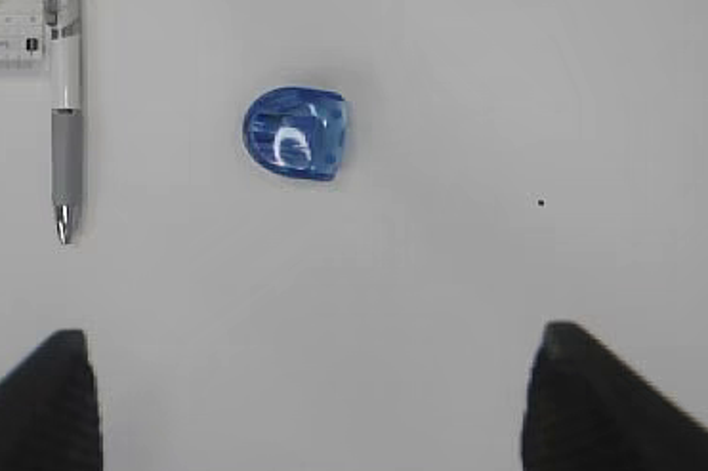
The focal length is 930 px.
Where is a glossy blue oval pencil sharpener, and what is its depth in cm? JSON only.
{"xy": [296, 126], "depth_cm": 37.1}
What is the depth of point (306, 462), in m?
0.382
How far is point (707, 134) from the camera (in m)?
0.377
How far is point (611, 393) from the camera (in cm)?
9.6
